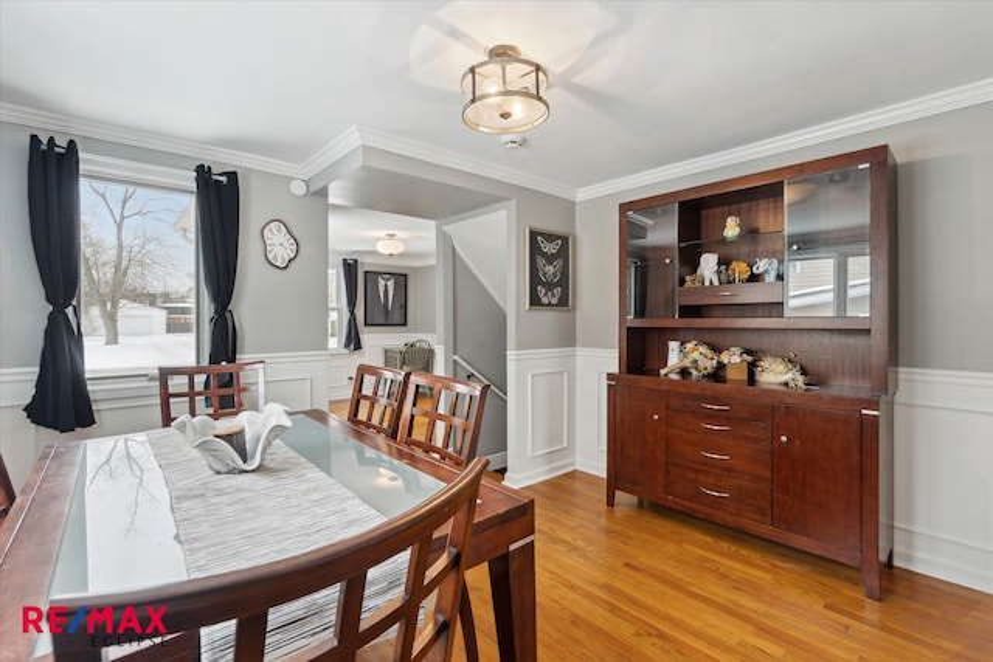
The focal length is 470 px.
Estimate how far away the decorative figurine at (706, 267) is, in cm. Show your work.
Endpoints: (707, 252), (708, 286)
Real span ≈ 21.4 cm
Span in the image = √((708 - 707)² + (286 - 252)²) = 34 px
Depth = focal length · real span / span in the image = 470 · 21.4 / 34 = 295.8 cm
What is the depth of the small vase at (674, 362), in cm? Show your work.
Endpoints: (679, 341), (671, 378)
Real span ≈ 25.4 cm
Span in the image = √((679 - 671)² + (378 - 341)²) = 38 px
Depth = focal length · real span / span in the image = 470 · 25.4 / 38 = 314.2 cm
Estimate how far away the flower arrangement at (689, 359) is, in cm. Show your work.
Endpoints: (661, 369), (716, 370)
Real span ≈ 34.6 cm
Span in the image = √((716 - 661)² + (370 - 369)²) = 55 px
Depth = focal length · real span / span in the image = 470 · 34.6 / 55 = 295.7 cm
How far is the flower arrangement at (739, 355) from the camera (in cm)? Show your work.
Endpoints: (718, 357), (754, 355)
Real span ≈ 22.1 cm
Span in the image = √((754 - 718)² + (357 - 355)²) = 36 px
Depth = focal length · real span / span in the image = 470 · 22.1 / 36 = 288.5 cm
